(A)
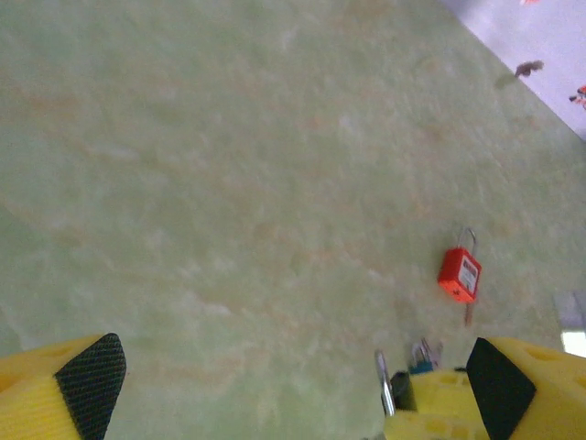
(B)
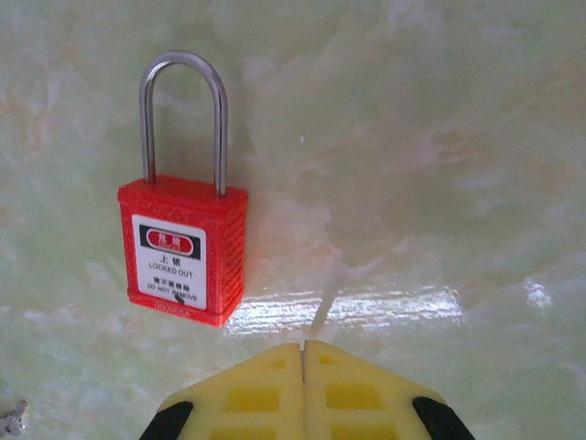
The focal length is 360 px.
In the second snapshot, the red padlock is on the left.
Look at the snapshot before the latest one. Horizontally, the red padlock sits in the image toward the right.
